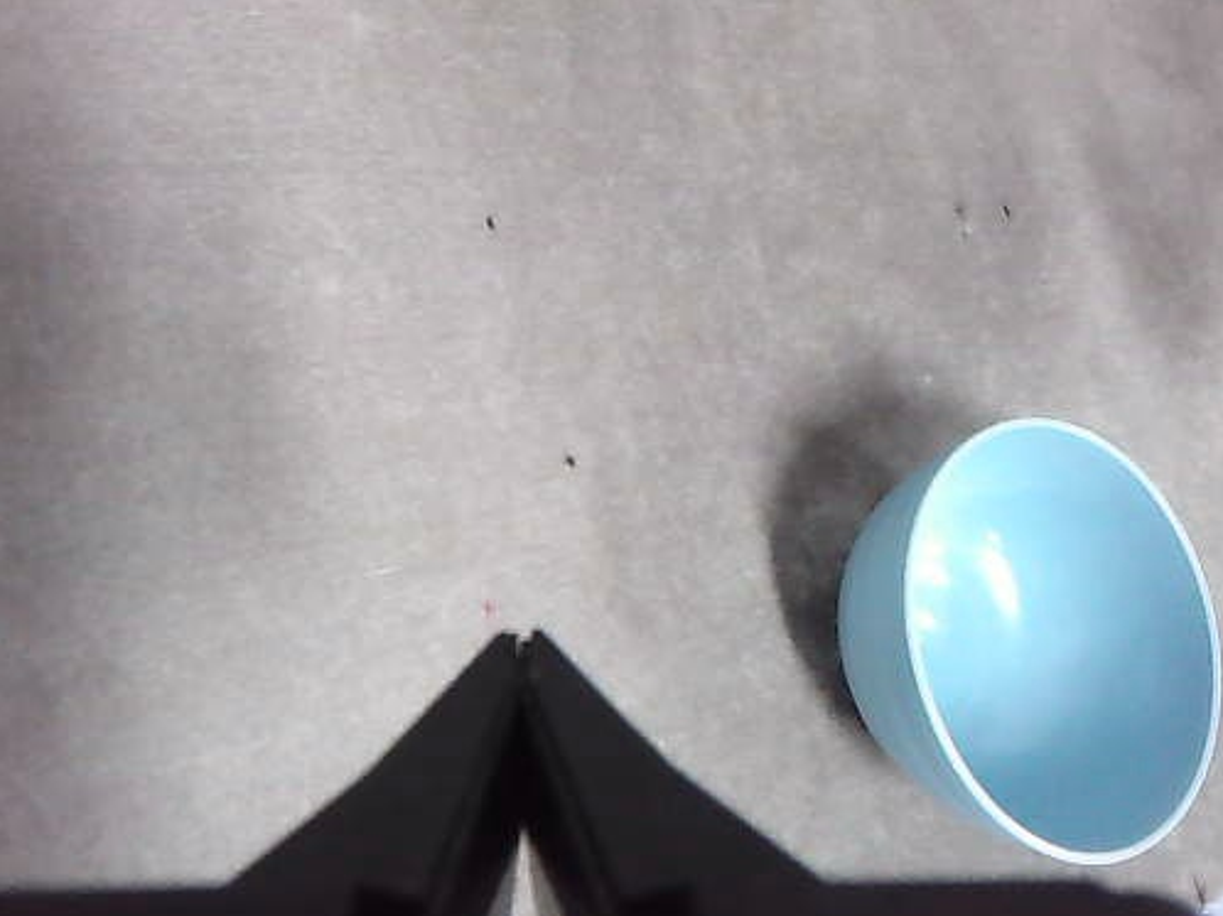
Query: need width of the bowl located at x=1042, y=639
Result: 0.122 metres
